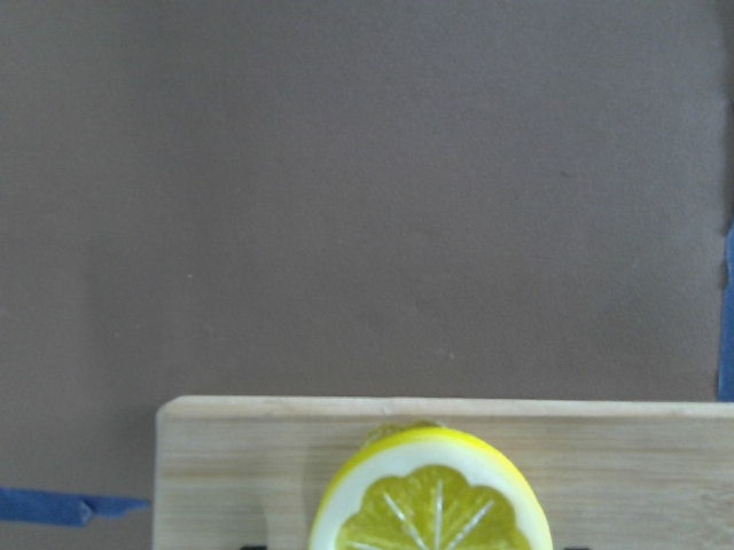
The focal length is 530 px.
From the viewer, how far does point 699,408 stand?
14.4cm

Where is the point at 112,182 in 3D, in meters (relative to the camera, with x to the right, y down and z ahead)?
(-0.081, -0.029, 0.168)

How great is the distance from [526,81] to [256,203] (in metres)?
0.09

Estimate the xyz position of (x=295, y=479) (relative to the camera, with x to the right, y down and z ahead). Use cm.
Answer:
(-2.0, 5.7, 14.5)

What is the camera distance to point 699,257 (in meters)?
0.16

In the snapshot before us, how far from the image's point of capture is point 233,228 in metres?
0.17

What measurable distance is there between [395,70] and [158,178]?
0.08 metres

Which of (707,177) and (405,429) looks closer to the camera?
(405,429)

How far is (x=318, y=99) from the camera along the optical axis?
0.17 m

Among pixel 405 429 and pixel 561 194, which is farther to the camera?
pixel 561 194

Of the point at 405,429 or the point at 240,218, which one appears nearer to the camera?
the point at 405,429

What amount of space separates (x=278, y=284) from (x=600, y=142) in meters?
0.11

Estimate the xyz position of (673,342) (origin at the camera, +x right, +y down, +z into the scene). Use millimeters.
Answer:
(94, 21, 162)

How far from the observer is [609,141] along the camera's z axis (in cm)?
16.6

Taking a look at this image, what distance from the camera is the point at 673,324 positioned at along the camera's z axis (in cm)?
16.3

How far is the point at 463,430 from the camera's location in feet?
0.47

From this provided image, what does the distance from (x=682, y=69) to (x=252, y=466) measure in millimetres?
177

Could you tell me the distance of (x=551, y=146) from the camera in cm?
16.6

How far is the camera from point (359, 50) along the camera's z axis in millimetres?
169

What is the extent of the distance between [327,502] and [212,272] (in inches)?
3.08

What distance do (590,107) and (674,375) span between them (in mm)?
87
